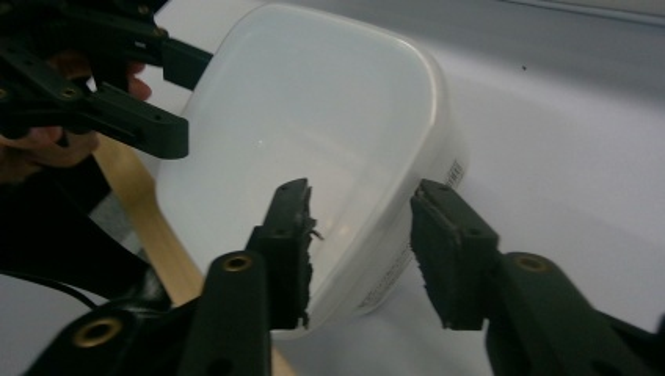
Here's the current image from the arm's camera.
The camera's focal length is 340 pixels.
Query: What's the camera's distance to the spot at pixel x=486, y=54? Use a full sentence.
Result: The z-distance from the camera to the spot at pixel x=486, y=54 is 0.199m.
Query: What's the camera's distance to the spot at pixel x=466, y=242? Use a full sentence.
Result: The z-distance from the camera to the spot at pixel x=466, y=242 is 0.069m.
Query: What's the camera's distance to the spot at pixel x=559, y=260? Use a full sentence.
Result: The z-distance from the camera to the spot at pixel x=559, y=260 is 0.140m.
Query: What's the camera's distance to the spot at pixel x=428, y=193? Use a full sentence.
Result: The z-distance from the camera to the spot at pixel x=428, y=193 is 0.090m.
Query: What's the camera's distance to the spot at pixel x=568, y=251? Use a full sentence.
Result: The z-distance from the camera to the spot at pixel x=568, y=251 is 0.140m.
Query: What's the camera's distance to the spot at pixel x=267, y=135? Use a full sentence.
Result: The z-distance from the camera to the spot at pixel x=267, y=135 is 0.152m.
